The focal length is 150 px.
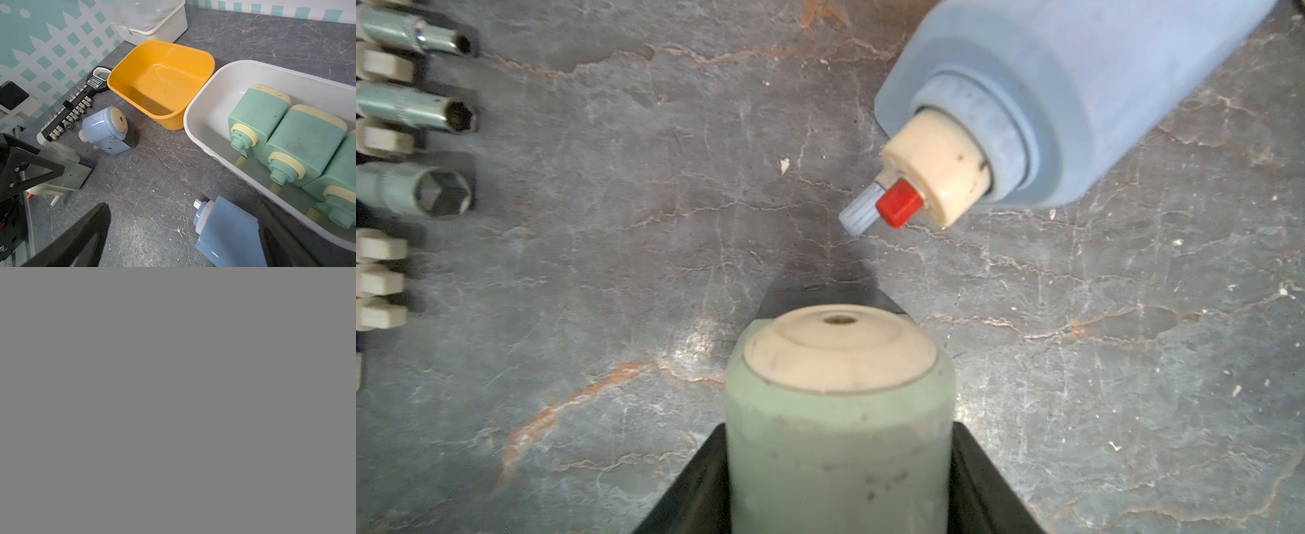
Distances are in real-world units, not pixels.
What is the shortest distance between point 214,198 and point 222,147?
8.0 centimetres

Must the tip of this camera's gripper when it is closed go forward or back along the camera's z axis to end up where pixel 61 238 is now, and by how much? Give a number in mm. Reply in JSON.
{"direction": "back", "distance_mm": 26}

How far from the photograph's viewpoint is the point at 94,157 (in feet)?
1.157

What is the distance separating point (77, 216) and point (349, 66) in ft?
1.838

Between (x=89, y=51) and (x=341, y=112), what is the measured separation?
0.727m

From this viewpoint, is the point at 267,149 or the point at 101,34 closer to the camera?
the point at 267,149

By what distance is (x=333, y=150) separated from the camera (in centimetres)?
14.2

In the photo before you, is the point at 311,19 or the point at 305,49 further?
the point at 311,19

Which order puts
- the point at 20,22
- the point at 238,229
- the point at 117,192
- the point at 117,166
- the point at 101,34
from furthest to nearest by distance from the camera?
the point at 101,34
the point at 20,22
the point at 117,166
the point at 117,192
the point at 238,229

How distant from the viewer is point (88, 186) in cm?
32.1

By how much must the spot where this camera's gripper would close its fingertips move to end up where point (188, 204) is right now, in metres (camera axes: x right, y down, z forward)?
(0.014, 0.057, 0.143)

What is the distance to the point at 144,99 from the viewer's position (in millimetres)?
383

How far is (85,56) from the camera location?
573 mm

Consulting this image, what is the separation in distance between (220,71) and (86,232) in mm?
273

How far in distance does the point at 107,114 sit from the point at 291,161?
0.275m

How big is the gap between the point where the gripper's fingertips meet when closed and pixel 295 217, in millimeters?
126

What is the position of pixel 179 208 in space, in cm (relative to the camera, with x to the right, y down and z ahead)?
(0.3, 11.1, 24.2)

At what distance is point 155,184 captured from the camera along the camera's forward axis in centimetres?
27.3

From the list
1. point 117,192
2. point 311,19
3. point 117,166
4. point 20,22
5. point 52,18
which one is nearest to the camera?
point 117,192

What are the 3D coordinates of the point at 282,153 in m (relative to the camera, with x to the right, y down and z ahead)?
(0.114, 0.020, 0.161)

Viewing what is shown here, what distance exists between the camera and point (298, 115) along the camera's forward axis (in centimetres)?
16.6

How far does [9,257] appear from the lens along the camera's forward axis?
30.4cm

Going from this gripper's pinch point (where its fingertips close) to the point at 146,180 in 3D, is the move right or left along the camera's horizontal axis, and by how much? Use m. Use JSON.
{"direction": "left", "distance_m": 0.062}

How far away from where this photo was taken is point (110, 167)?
0.323 m

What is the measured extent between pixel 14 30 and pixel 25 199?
44.1 centimetres

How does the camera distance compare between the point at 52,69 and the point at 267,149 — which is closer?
the point at 267,149

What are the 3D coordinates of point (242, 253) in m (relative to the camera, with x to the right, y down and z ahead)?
(0.056, 0.098, 0.132)
